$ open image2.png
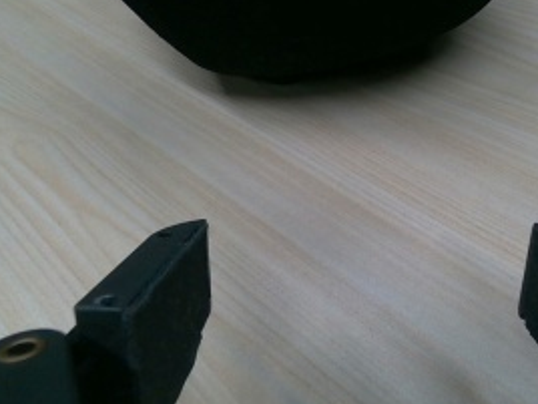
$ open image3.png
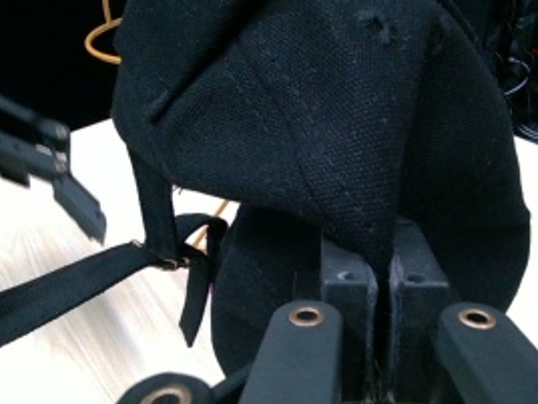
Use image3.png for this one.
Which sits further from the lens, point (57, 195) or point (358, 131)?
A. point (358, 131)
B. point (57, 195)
B. point (57, 195)
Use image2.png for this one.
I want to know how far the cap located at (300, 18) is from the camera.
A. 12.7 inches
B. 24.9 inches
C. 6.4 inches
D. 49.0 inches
C. 6.4 inches
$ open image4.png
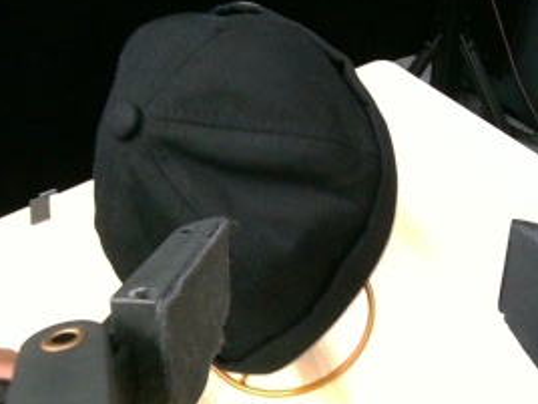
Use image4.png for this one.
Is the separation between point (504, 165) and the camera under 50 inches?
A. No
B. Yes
B. Yes
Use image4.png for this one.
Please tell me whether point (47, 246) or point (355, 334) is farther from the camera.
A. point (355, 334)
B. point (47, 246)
B. point (47, 246)
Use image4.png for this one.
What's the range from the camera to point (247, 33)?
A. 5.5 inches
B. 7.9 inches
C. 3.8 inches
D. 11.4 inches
B. 7.9 inches
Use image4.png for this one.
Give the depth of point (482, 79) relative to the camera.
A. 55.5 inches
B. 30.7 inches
A. 55.5 inches
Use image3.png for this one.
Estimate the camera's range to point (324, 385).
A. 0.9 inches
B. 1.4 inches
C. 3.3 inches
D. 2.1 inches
D. 2.1 inches
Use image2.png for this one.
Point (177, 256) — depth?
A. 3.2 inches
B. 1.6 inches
A. 3.2 inches
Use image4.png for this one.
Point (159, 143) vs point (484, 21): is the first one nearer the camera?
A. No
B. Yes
B. Yes
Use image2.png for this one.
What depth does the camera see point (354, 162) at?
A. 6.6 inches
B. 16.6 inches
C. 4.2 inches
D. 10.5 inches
A. 6.6 inches
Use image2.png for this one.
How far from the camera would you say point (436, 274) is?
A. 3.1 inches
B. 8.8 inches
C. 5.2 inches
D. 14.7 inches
C. 5.2 inches
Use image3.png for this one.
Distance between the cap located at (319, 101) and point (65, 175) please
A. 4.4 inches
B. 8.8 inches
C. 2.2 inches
B. 8.8 inches
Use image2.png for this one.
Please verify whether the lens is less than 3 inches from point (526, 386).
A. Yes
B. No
B. No
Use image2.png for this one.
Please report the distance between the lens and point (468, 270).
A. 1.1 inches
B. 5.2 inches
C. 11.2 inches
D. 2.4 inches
B. 5.2 inches
